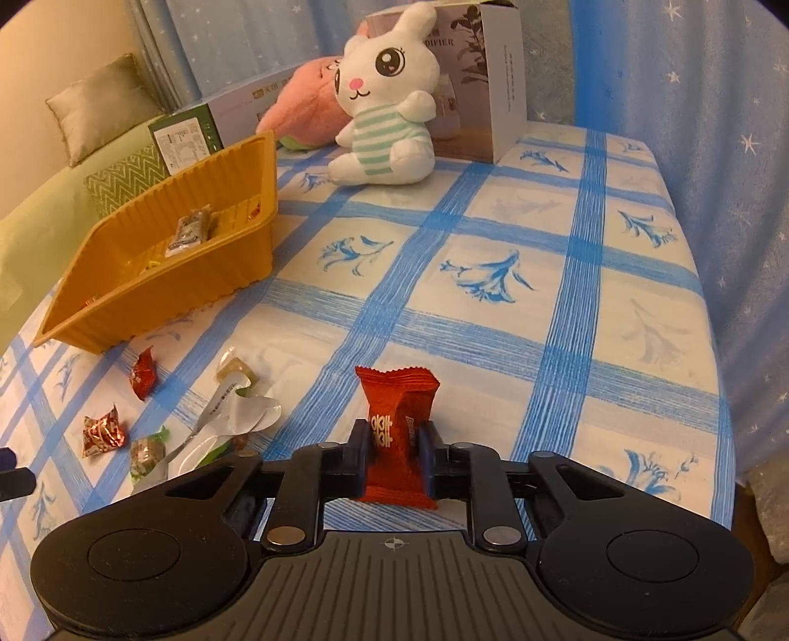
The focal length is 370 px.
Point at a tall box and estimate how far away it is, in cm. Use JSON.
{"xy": [475, 41], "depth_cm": 25.8}
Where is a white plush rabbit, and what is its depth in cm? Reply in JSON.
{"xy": [387, 76], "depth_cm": 26.4}
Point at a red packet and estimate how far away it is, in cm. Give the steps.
Position in the image: (401, 395)
Edges: (396, 504), (397, 370)
Span in pixels = sqrt((397 - 396)**2 + (504 - 370)**2) = 134 px
Real span ~ 5.3 cm
Depth = focal length * real span / span in pixels = 370 * 5.3 / 134 = 14.6 cm
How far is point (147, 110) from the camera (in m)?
1.024
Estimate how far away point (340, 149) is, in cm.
46.6
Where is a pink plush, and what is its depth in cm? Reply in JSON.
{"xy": [305, 119], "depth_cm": 40.6}
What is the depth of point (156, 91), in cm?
103.0
